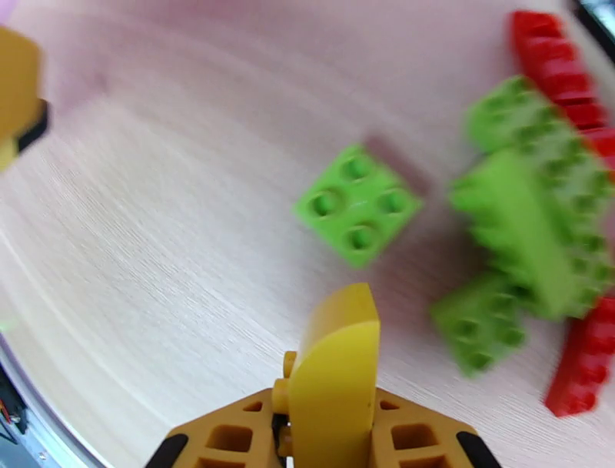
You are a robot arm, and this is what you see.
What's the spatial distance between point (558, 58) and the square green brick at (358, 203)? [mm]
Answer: 120 mm
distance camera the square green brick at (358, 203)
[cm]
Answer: 10.7 cm
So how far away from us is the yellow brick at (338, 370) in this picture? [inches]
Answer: 2.4 in
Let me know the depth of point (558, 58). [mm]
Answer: 93 mm
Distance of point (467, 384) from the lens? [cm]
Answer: 12.7 cm
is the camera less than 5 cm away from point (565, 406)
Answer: no
